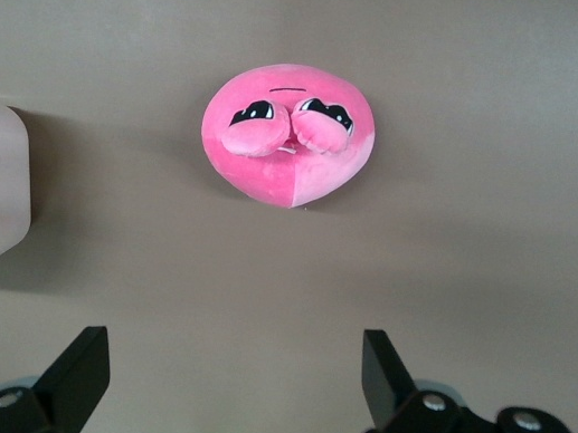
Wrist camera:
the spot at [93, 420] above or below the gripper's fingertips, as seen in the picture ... below
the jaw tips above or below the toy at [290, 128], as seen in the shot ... below
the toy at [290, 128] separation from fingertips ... 24 cm
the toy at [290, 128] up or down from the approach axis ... up
